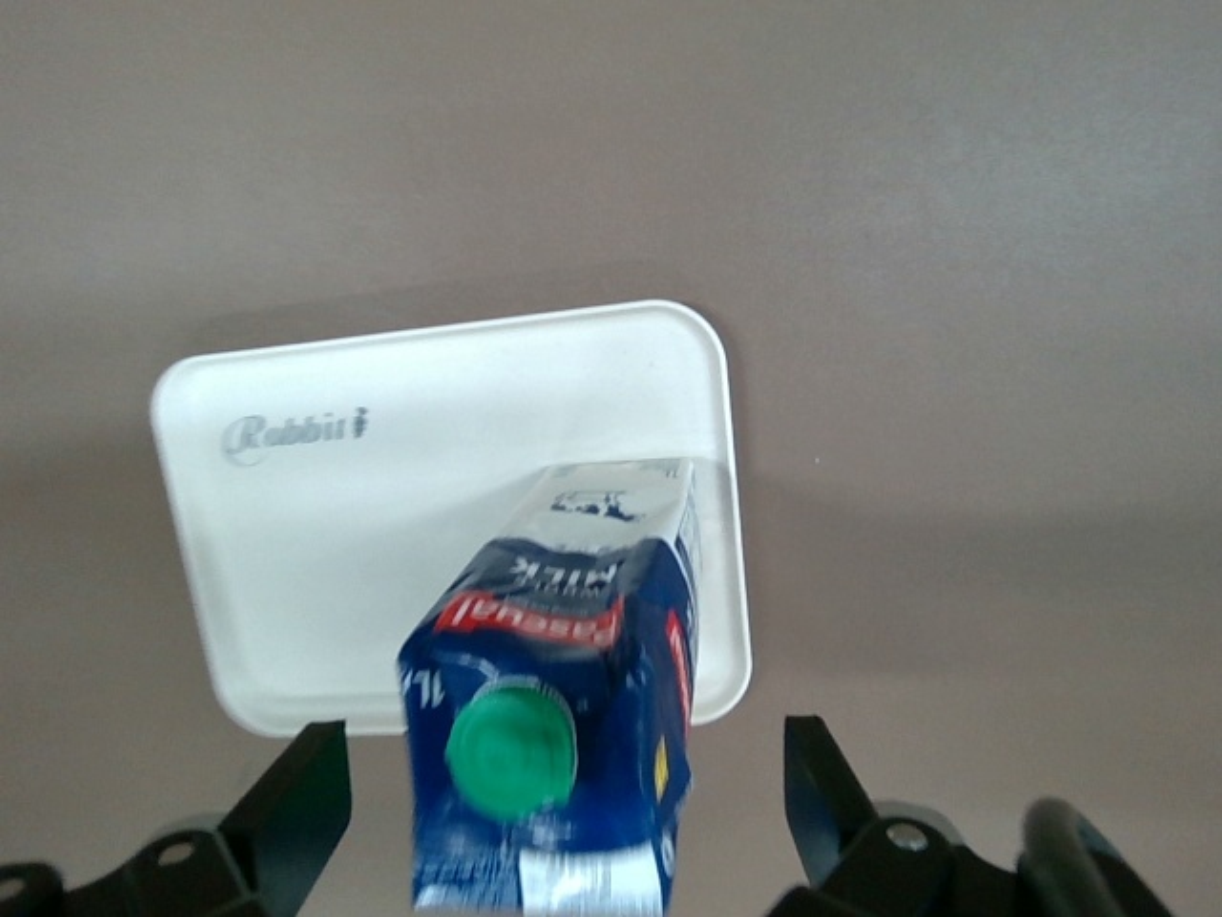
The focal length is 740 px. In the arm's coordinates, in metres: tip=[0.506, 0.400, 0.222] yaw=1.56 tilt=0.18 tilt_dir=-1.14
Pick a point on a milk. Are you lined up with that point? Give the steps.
Milk: pixel (554, 717)
Spot straight below the gripper: (587, 679)
Error right in the image ~ -0.007 m
Error up in the image ~ -0.006 m
Image right, in the arm's axes = (cos(yaw), sin(yaw)) = (cos(1.56), sin(1.56)) = (0.011, 1.000)
Image up, in the arm's axes = (-sin(yaw), cos(yaw)) = (-1.000, 0.011)
Move = error right * image right + error up * image up = -0.007 * (0.011, 1.000) + (-0.006) * (-1.000, 0.011) = (0.006, -0.007) m
Target = tip + move = (0.506, 0.400) + (0.006, -0.007) = (0.512, 0.393) m
Distance to move = sqrt(0.006**2 + (-0.007)**2) = 0.009 m
Lined up (within 0.02 m)? 0.009 < 0.02, so yes
